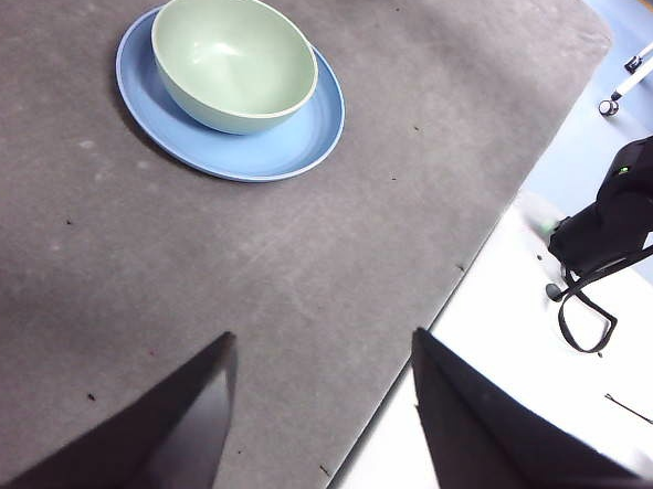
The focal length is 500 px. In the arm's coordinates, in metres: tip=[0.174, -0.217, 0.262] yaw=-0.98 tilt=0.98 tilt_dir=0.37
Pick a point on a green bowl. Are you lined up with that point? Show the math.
Green bowl: pixel (232, 59)
Going straight down, the gripper lands at: (208, 477)
Error right in the picture ≈ -0.025 m (measured parallel to the ground, though from here the point appears right of the landing spot)
Error up in the picture ≈ 0.350 m
Picture right, in the arm's axes = (cos(yaw), sin(yaw)) = (cos(-0.98), sin(-0.98)) = (0.557, -0.830)
Picture up, in the arm's axes = (-sin(yaw), cos(yaw)) = (0.830, 0.557)
Move = error right × picture right + error up × picture up = -0.025 × (0.557, -0.830) + 0.350 × (0.830, 0.557) = (0.277, 0.216) m
New position = tip + move = (0.174, -0.217) + (0.277, 0.216) = (0.451, -0.001) m
Distance to move = √(0.277² + 0.216²) = 0.351 m
Lined up (within 0.02 m)? 0.351 ≥ 0.02, so no
